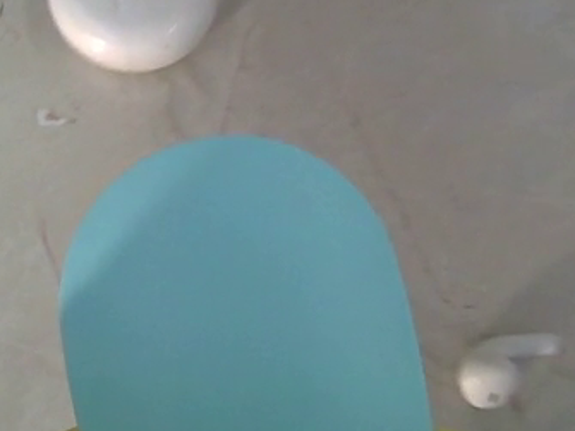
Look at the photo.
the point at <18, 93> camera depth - 7.8 inches
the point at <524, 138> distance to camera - 8.5 inches
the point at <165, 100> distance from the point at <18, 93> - 1.7 inches
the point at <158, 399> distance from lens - 2.9 inches
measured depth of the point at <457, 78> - 8.6 inches
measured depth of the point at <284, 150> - 3.1 inches
